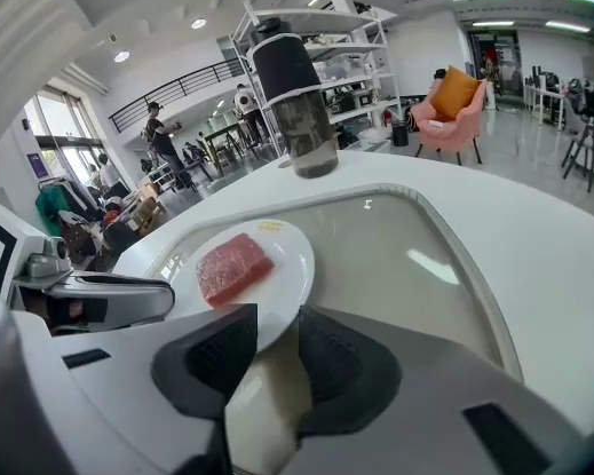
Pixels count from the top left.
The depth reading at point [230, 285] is 0.140 m.
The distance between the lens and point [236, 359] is 0.080 m.
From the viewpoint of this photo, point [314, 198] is 0.222 m away.
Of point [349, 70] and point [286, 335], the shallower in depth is point [286, 335].
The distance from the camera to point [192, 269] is 0.156 m.
